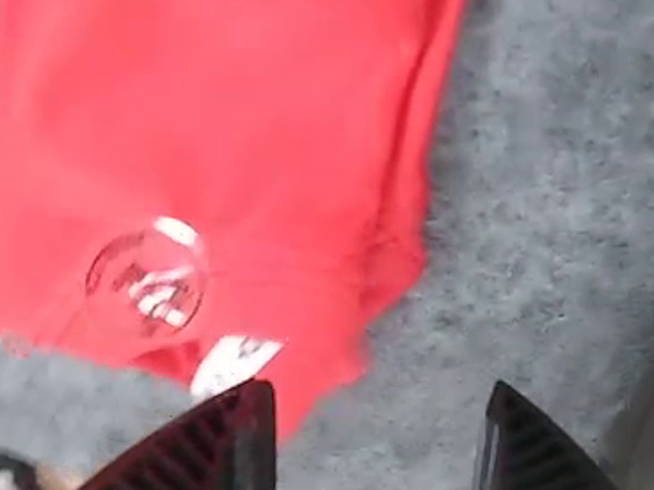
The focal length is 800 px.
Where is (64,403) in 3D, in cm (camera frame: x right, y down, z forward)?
(-7.2, 4.4, 22.0)

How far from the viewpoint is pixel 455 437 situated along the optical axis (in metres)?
0.203

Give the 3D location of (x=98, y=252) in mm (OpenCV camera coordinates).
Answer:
(-52, 2, 181)

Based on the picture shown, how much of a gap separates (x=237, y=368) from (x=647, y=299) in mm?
91

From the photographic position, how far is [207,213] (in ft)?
0.558

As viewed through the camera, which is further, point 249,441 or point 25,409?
point 25,409

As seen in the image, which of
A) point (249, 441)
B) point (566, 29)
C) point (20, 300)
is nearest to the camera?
point (249, 441)

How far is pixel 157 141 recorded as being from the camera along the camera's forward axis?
0.537ft

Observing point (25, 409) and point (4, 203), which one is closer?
point (4, 203)

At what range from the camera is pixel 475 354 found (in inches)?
7.31

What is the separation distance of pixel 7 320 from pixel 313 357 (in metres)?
0.080

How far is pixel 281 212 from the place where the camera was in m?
0.165

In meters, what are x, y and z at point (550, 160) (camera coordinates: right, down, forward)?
(0.043, -0.016, 0.154)

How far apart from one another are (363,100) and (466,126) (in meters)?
0.021

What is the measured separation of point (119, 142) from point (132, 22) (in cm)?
2.5

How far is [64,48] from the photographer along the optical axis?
0.157m

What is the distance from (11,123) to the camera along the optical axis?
0.549ft

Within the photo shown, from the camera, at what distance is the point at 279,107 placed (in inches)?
6.10

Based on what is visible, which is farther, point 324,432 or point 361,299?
point 324,432

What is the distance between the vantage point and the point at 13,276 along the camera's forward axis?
19.1 cm

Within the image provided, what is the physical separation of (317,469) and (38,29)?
0.132 meters

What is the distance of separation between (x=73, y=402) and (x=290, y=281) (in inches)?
3.40

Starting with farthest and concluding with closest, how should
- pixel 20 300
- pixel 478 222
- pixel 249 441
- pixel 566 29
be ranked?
pixel 20 300 > pixel 478 222 > pixel 566 29 > pixel 249 441
